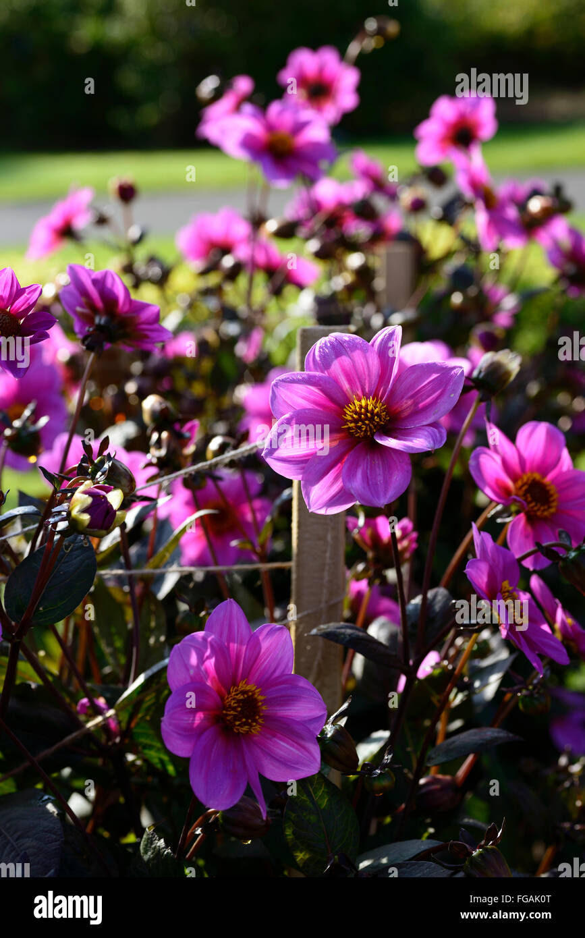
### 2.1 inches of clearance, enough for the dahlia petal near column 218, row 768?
Yes.

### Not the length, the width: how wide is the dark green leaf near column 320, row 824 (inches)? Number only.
1.9

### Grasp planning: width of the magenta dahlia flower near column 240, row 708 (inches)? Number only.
3.0

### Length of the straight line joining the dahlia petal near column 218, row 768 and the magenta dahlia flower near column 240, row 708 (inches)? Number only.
1.2

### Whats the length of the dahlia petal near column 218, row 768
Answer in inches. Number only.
1.6

